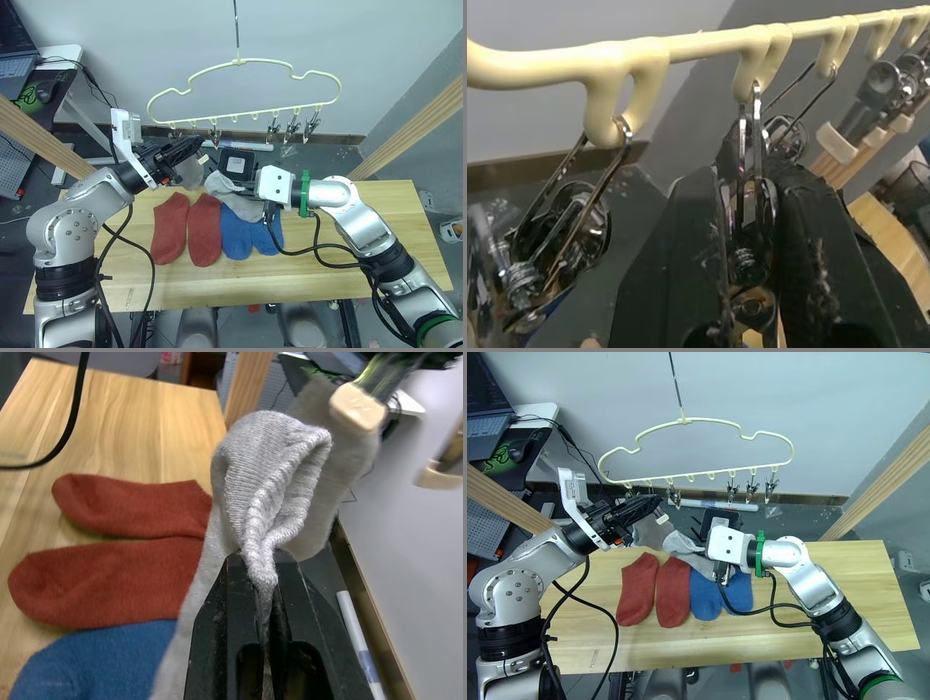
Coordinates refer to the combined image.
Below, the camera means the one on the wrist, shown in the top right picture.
<question>i need the depth for pixel (593, 110)
Give it in millimetres. Number only.</question>
<answer>88</answer>
<question>Camera-to-pixel (555, 54) range (millimetres)? Number only.</question>
<answer>77</answer>
<question>Work out how far the metal clip at (746, 214) is from the camera's viewpoint. Give it in millimetres. Number only.</question>
<answer>88</answer>
